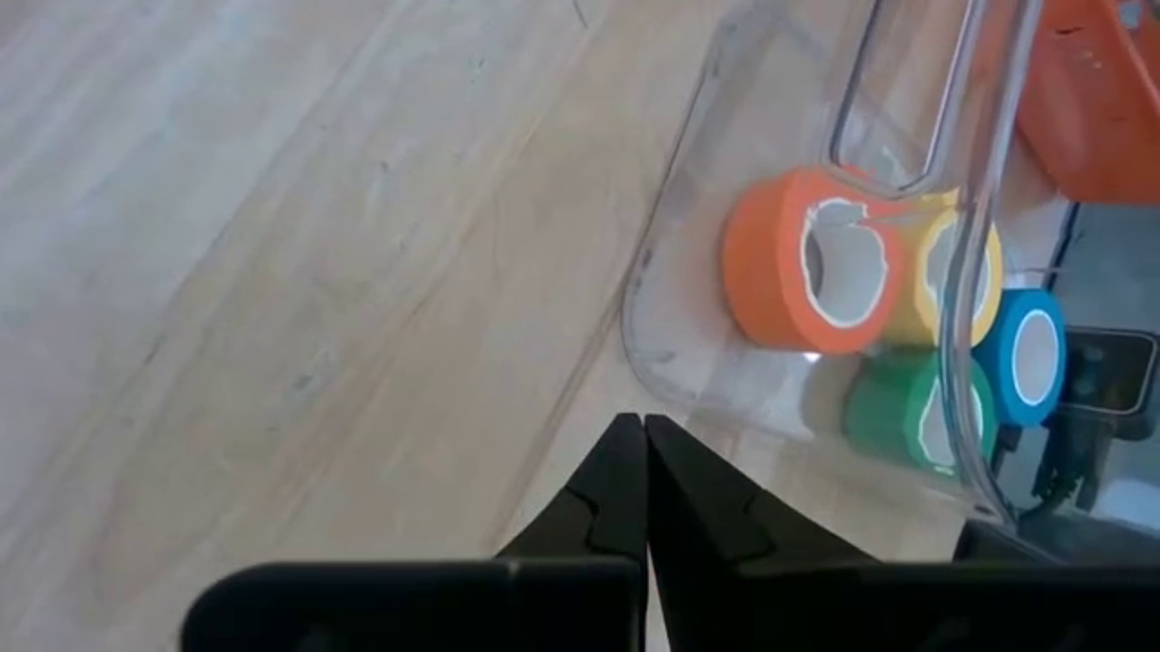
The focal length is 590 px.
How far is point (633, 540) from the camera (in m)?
0.063
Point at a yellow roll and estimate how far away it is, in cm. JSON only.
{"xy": [928, 234], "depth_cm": 20.8}
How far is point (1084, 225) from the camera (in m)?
0.330
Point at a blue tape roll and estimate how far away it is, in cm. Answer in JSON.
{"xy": [1021, 352], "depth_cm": 24.6}
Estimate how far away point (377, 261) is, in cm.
14.5
